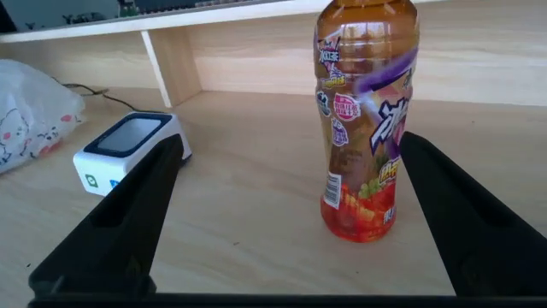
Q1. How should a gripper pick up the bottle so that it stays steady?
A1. Close the fingers evenly around the sides of its body and lift it straight up, keeping it upright.

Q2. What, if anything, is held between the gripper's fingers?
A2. The gripper doesn't appear to be holding anything; its fingers are open.

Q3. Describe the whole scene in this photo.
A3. A bottle with a colorful wrapper stands on a light wood-toned surface, with a small white device with a dark top panel and a white plastic bag off to the left. Behind them is a raised wooden shelf with a dark cable running beneath it. Two black gripper fingers reach in from the bottom of the view.

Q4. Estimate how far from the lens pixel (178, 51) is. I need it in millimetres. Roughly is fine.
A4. Roughly 585 mm.

